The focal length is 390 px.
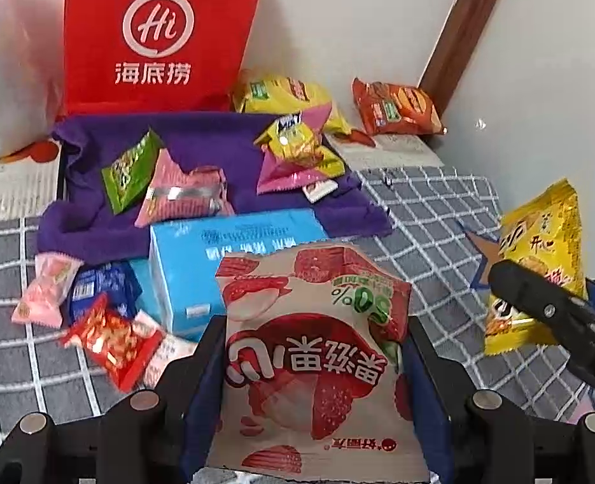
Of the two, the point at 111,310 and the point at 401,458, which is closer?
the point at 401,458

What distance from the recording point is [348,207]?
419mm

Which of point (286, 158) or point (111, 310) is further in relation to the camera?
point (286, 158)

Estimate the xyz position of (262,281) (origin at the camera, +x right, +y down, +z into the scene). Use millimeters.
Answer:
(-10, 12, 115)

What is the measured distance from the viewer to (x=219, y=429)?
9.5 centimetres

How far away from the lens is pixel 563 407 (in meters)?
0.343

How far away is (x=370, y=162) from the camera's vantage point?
0.573 meters

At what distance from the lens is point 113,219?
1.181ft

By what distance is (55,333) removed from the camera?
0.268 metres

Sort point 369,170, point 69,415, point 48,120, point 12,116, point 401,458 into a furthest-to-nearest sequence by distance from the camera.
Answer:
point 369,170 → point 48,120 → point 12,116 → point 69,415 → point 401,458

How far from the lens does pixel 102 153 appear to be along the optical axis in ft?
1.378

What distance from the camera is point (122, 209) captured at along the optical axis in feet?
1.194

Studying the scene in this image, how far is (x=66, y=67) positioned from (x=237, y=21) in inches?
8.29

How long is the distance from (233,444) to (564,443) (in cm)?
8.0

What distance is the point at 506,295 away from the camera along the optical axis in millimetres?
161

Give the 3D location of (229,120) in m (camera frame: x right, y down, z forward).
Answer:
(-0.091, -0.160, 0.495)

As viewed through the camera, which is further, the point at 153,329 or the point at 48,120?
the point at 48,120

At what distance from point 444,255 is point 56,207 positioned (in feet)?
1.429

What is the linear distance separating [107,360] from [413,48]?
0.740 m

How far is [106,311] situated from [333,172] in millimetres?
290

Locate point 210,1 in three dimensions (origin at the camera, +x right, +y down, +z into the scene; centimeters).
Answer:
(-10.1, -26.8, 37.2)

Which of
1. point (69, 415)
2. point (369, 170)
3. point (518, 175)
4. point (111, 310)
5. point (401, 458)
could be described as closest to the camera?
point (401, 458)

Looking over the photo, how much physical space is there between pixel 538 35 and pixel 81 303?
776 mm
